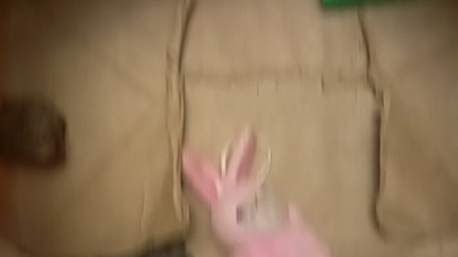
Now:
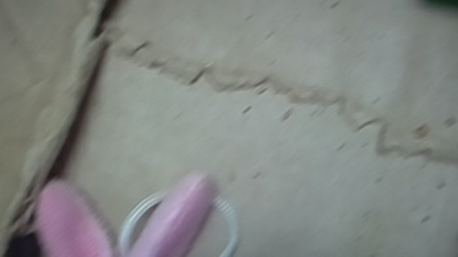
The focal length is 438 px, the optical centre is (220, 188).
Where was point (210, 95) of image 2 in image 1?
[238, 87]
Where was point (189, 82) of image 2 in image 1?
[227, 83]
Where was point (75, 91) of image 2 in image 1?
[176, 104]
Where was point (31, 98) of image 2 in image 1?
[154, 114]
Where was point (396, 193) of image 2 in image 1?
[337, 105]
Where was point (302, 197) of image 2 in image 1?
[295, 120]
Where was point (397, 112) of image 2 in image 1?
[326, 68]
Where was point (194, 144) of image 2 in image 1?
[238, 112]
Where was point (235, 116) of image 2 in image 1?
[253, 93]
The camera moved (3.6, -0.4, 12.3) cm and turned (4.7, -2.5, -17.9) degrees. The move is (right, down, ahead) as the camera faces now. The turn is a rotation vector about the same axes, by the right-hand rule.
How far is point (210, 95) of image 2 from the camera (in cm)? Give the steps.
Match in image 1: (238, 87)
Lens distortion: small
With the camera's turn undone = (238, 87) rotated by (-4.7, 2.5, 17.9) degrees = (281, 137)
Shift in x = 281 − 210 = 71 px
Pixels from centre = 281 − 220 = 61 px
Depth = (focal length × move right − pixels from centre × move ahead) / shift = (438 × 3.6 − 61 × 12.3) / 71 = (1576.8 − 750.3) / 71 = 826.5 / 71 = 11.6 cm
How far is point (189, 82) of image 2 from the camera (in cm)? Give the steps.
Match in image 1: (227, 83)
Lens distortion: small
With the camera's turn undone = (227, 83) rotated by (-4.7, 2.5, 17.9) degrees = (272, 130)
Shift in x = 272 − 189 = 83 px
Pixels from centre = 272 − 220 = 52 px
Depth = (focal length × move right − pixels from centre × move ahead) / shift = (438 × 3.6 − 52 × 12.3) / 83 = (1576.8 − 639.6) / 83 = 937.2 / 83 = 11.3 cm
